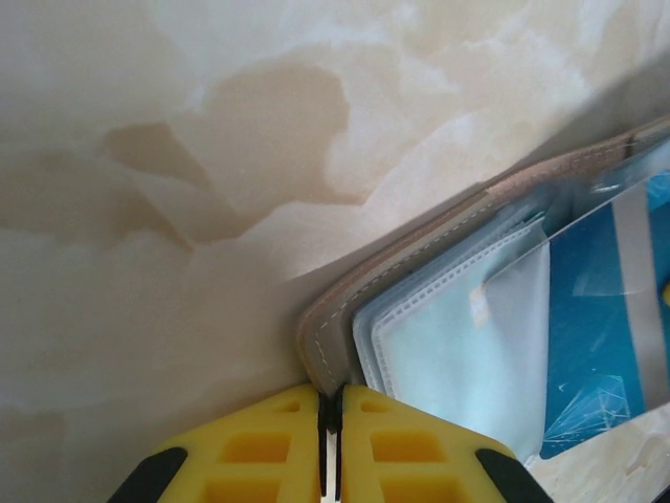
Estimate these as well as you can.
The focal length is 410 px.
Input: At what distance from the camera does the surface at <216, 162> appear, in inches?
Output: 2.6
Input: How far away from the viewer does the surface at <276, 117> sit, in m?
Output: 0.069
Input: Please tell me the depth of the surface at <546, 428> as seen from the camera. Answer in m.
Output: 0.127
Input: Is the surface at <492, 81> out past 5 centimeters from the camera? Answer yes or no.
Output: Yes
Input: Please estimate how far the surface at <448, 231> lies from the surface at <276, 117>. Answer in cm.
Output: 4.7
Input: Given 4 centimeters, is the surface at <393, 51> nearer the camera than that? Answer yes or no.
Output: No
